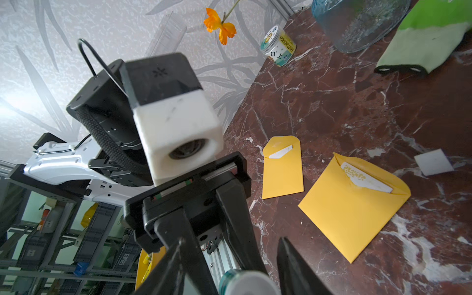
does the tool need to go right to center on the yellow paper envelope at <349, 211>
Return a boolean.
True
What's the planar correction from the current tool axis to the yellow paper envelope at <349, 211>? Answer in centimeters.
Right by 17.7 cm and down by 10.1 cm.
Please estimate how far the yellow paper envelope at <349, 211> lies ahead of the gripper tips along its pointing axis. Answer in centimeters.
Approximately 12.1 cm.
